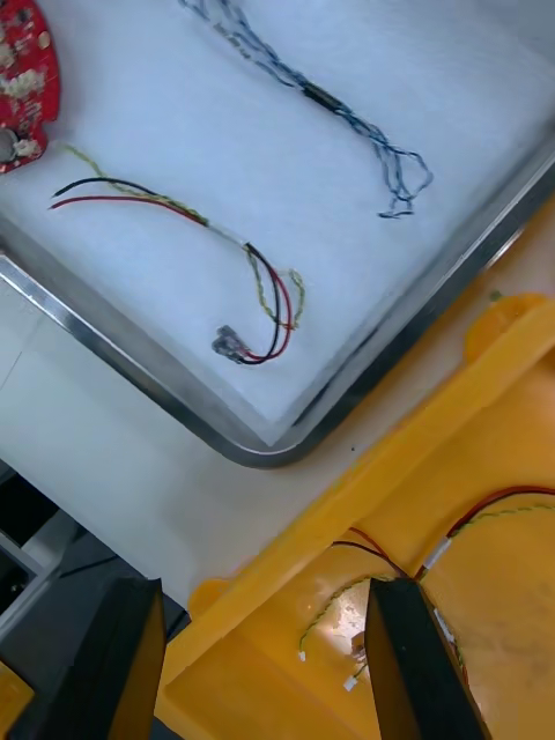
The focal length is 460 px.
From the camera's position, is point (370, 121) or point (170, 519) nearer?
point (370, 121)

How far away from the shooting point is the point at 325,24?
20.8 centimetres

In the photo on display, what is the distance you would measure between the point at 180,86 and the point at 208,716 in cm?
34.2

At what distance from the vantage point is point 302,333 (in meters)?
0.246

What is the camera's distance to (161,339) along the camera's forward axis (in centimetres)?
26.1

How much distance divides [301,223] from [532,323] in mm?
118

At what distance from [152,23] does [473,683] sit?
16.40 inches

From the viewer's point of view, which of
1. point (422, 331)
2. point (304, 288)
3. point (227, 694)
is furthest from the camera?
point (227, 694)

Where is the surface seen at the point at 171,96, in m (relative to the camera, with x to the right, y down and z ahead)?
(-0.048, -0.137, 0.227)

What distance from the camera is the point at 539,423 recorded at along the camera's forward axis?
23.7cm

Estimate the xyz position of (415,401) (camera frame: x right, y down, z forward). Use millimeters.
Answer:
(80, 18, 248)

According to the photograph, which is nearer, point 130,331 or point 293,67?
point 293,67

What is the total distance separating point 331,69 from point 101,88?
11.7 centimetres

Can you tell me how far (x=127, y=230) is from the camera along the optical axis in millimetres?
249

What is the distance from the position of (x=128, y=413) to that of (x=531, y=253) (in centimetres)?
24.1

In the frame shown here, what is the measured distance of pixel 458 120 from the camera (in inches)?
8.21

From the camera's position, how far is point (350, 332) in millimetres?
240

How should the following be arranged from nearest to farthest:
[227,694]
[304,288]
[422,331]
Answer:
[422,331] < [304,288] < [227,694]

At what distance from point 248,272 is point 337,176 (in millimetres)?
65

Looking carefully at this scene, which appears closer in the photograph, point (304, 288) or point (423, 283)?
point (423, 283)

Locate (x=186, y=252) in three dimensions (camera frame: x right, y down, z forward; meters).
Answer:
(-0.044, -0.063, 0.246)

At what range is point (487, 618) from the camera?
0.270 meters

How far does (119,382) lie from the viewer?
282 millimetres
